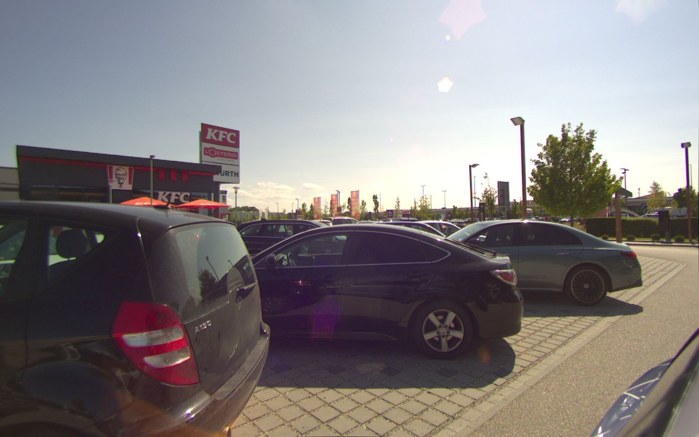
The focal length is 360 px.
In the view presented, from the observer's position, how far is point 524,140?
54.3 ft

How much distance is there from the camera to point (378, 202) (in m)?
67.2

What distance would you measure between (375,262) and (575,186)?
13240 millimetres

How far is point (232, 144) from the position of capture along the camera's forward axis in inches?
2845

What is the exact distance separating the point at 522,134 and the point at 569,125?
1946mm

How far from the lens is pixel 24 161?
26.9m

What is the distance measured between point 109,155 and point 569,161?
3188 centimetres

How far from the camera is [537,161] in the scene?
1554 cm

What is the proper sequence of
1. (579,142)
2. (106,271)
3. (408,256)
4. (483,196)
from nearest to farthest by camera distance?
(106,271) → (408,256) → (579,142) → (483,196)

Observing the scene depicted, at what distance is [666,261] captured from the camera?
12394 millimetres

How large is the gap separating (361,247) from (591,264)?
176 inches

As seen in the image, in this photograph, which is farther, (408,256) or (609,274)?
(609,274)

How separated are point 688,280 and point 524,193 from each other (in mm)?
8178

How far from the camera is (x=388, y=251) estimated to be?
18.0ft

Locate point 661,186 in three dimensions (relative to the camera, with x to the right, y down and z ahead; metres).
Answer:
(43.51, -3.70, 49.71)

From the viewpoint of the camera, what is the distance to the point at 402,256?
4237 millimetres

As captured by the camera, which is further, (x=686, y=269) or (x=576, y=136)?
(x=576, y=136)

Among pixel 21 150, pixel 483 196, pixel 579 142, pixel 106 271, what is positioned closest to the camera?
pixel 106 271

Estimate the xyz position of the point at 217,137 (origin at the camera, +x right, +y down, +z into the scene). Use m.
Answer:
(-24.72, -14.40, 70.00)

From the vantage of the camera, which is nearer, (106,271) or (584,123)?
(106,271)

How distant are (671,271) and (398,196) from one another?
127 ft

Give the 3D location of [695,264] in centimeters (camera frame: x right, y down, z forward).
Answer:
(1134, 156, 1170)

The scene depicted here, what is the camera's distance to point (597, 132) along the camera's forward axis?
1429cm
